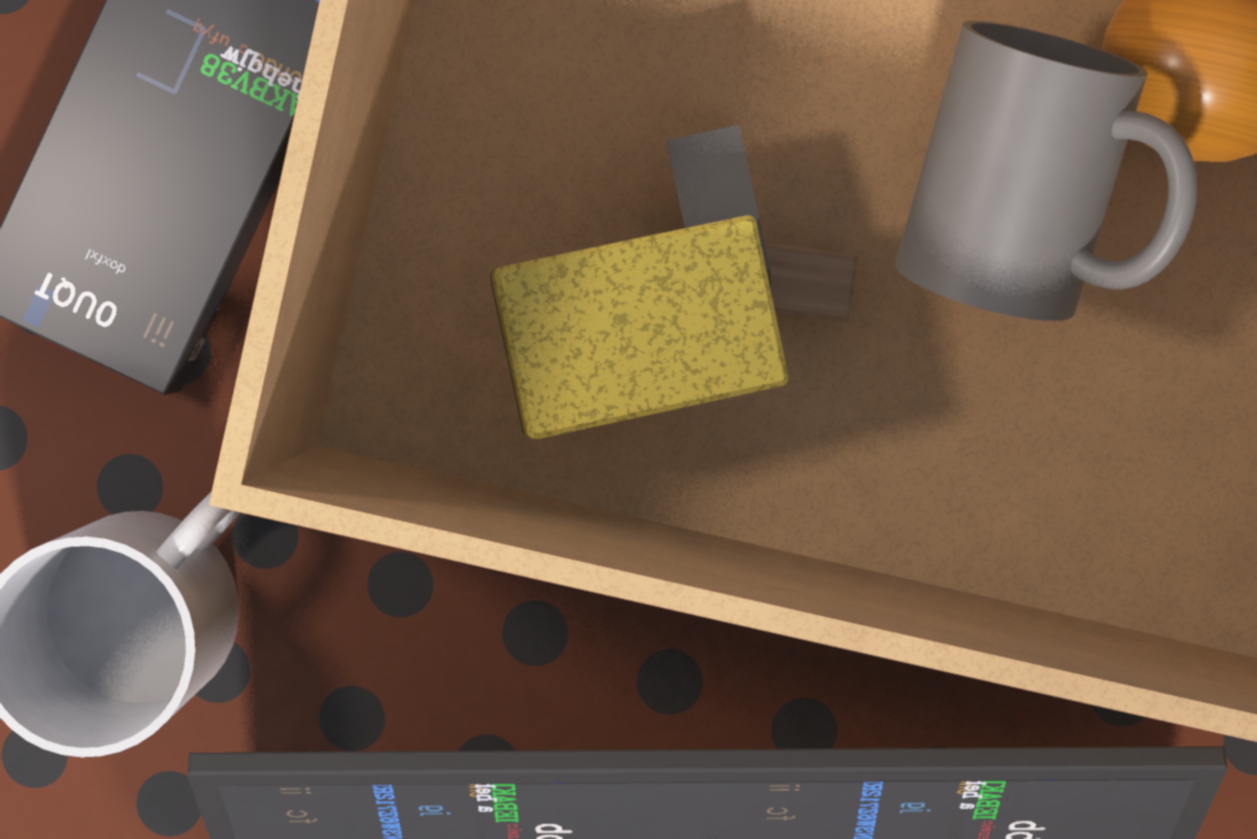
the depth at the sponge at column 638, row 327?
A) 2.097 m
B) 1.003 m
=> B)
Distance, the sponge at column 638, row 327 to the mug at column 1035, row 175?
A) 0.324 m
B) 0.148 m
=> B)
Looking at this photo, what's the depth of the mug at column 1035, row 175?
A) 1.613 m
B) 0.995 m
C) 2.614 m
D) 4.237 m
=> B)
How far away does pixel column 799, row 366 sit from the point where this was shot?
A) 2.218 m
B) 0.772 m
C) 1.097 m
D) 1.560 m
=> C)
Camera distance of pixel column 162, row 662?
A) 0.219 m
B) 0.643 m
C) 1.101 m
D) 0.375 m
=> C)
